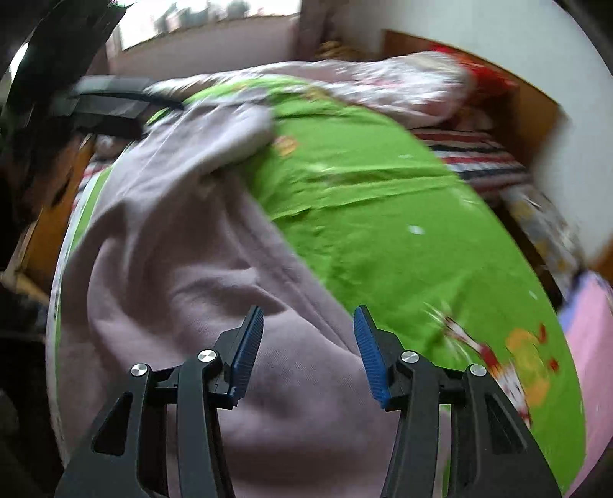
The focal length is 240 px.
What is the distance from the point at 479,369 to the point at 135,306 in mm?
213

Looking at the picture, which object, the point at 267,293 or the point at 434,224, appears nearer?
the point at 267,293

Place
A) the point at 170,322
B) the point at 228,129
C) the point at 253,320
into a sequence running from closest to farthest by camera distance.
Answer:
the point at 253,320
the point at 170,322
the point at 228,129

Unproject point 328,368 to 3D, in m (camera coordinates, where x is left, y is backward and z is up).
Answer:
(-0.015, -0.141, -0.075)

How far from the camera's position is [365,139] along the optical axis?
33.7cm

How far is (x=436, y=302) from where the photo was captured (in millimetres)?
188

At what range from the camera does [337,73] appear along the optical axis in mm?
979

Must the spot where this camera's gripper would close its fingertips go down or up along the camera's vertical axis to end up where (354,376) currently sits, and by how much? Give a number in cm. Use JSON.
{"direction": "down", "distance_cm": 4.4}

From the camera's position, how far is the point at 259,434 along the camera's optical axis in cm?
11.2

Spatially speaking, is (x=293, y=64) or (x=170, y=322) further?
(x=293, y=64)

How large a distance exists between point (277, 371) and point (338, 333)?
2.17 inches

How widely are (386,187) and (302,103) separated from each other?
267 millimetres

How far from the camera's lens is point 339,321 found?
0.563 ft

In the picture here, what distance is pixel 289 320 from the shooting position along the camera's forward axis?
0.525 ft

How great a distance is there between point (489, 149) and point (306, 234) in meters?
1.171

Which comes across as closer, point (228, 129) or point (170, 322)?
point (170, 322)

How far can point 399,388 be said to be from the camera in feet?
0.215

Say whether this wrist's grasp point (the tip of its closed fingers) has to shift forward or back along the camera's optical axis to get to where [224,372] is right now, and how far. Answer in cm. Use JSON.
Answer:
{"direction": "back", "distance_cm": 5.5}

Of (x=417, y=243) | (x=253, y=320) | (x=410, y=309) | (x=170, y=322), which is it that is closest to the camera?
(x=253, y=320)

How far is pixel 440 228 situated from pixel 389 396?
22.8 cm

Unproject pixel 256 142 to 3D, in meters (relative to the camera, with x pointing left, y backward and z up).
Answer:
(0.062, -0.271, 0.140)

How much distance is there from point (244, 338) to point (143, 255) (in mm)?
129

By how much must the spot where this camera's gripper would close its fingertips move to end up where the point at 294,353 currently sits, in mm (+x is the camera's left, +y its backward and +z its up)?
(8, -16, -29)

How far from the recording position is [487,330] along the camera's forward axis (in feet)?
0.560

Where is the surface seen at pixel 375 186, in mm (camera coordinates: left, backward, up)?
(-84, -270, 81)

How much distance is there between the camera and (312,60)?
1.437 metres

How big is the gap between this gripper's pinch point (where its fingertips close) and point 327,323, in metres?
0.047
